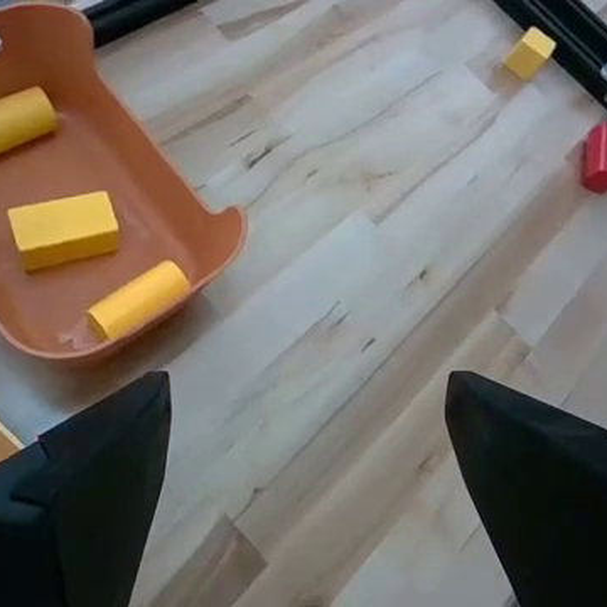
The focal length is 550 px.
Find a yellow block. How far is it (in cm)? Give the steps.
Pixel: (66, 228)
Opposite edges: (15, 241), (116, 217)
Size in the image = sqrt((116 - 15)^2 + (241 - 217)^2) = 104 px
Physical size ≈ 6.0 cm
Distance from the camera = focal length * physical size / size in the image = 550 * 6.0 / 104 = 31.7 cm
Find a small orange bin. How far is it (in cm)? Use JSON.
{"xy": [100, 154], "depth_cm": 38.2}
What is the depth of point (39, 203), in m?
0.362
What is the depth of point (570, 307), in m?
0.456
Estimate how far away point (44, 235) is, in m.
0.325
